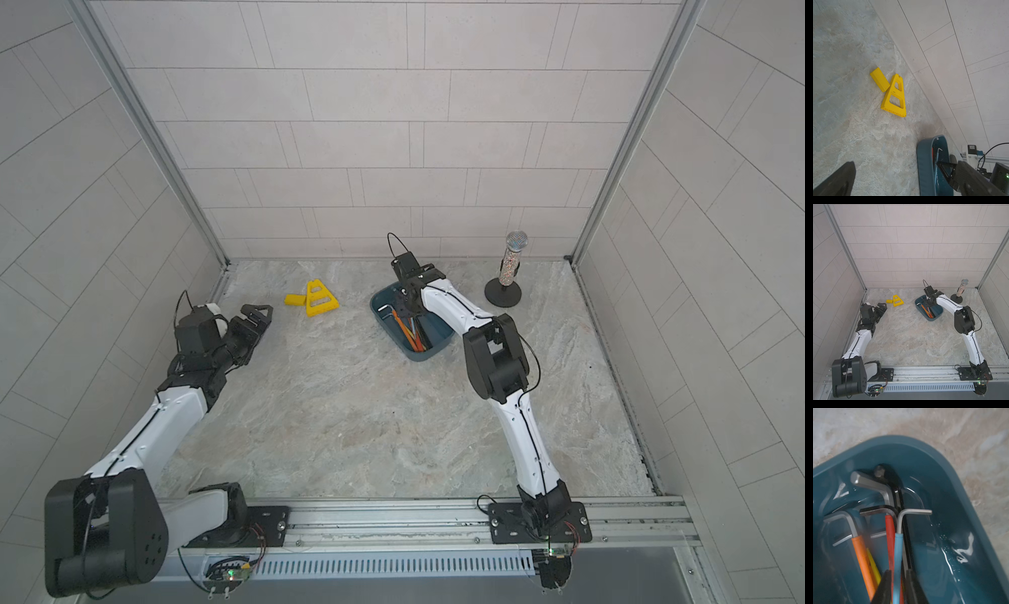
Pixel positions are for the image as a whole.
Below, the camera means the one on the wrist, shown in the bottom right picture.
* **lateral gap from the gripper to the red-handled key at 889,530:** Left by 0.4in
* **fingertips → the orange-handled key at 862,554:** 2.1in
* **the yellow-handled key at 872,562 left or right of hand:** Left
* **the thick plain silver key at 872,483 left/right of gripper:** Left
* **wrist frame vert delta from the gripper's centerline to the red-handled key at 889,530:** Up by 0.7in
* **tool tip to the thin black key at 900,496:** 2.9in
